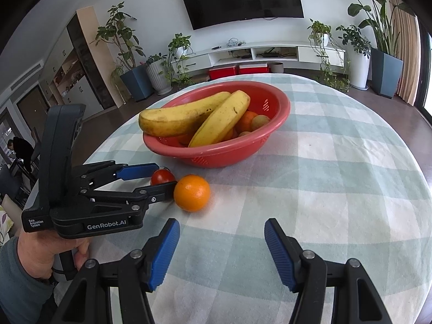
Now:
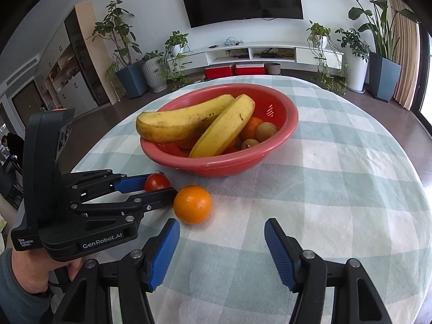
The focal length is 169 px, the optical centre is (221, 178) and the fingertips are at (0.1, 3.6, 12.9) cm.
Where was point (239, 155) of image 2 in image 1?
[231, 143]
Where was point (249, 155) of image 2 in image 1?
[240, 142]
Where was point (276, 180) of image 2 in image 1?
[271, 169]
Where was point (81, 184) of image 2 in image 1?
[89, 174]
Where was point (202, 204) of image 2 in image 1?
[200, 192]
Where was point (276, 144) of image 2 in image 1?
[266, 132]
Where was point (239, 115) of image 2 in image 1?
[233, 108]
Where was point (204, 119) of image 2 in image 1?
[202, 114]
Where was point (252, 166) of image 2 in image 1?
[247, 157]
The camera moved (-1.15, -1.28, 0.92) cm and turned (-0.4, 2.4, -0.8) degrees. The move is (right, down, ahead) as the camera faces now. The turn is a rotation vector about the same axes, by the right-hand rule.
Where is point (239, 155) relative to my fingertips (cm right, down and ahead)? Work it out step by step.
Match in image 1: (231, 143)
Lens distortion: small
Corrected for the turn = (231, 143) rotated by (0.4, -2.4, 0.8) degrees = (224, 142)
Shift in x = 224 - 239 = -15 px
Pixels from centre = 224 - 221 = 3 px
Depth = (focal length * move right - pixels from centre * move ahead) / shift = (169 * (-1.15) - 3 * 0.92) / (-15) = (-194.35 - 2.76) / (-15) = -197.11 / (-15) = 13.1 cm
Right of the camera = (x - centre x) * depth / focal length = (239 - 221) * 13.1 / 169 = 1.4 cm
Down from the camera = (y - centre y) * depth / focal length = (155 - 178) * 13.1 / 169 = -1.8 cm
From the fingertips = (right, down, depth) - fingertips = (1.4, -1.8, 13.1) - (0.1, 3.6, 12.9) = (1.3, -5.4, 0.2) cm
Would closing now pinch that exact spot? no
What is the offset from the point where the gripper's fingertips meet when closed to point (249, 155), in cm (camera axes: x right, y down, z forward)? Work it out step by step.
Match in image 1: (240, 142)
Lens distortion: small
Corrected for the turn = (240, 142) rotated by (0.4, -2.4, 0.8) degrees = (233, 141)
Shift in x = 233 - 249 = -16 px
Pixels from centre = 233 - 221 = 12 px
Depth = (focal length * move right - pixels from centre * move ahead) / shift = (169 * (-1.15) - 12 * 0.92) / (-16) = (-194.35 - 11.04) / (-16) = -205.39 / (-16) = 12.8 cm
Right of the camera = (x - centre x) * depth / focal length = (249 - 221) * 12.8 / 169 = 2.1 cm
Down from the camera = (y - centre y) * depth / focal length = (155 - 178) * 12.8 / 169 = -1.7 cm
From the fingertips = (right, down, depth) - fingertips = (2.1, -1.7, 12.8) - (0.1, 3.6, 12.9) = (2.0, -5.3, -0.1) cm
Would closing now pinch that exact spot? no
